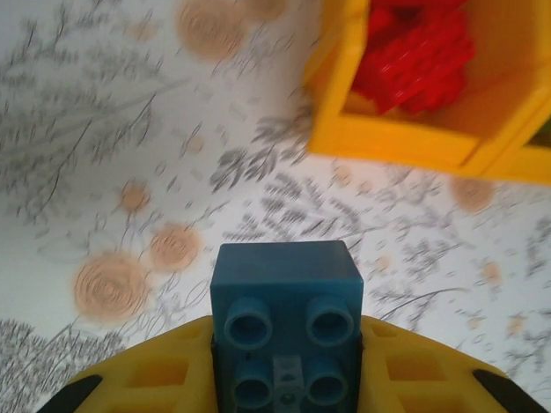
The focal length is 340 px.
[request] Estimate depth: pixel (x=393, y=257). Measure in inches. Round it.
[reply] 9
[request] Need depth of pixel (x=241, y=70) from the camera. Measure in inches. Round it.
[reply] 9
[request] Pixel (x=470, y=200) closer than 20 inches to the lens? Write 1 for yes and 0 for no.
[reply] 1
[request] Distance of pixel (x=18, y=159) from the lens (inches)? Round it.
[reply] 8
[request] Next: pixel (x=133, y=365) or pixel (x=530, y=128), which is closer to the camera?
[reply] pixel (x=133, y=365)
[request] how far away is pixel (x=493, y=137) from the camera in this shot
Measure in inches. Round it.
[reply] 8
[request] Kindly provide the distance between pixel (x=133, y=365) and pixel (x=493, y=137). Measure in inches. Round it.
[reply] 9
